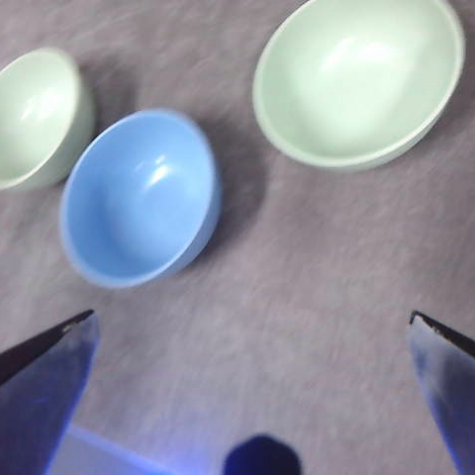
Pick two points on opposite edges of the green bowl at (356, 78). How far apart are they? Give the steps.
Actual span ≈ 13.3 cm
Edges: (253, 84), (455, 84)
Span in pixels = 455 − 253 = 202 px
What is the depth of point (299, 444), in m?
0.30
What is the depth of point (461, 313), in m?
0.28
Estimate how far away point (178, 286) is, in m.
0.37
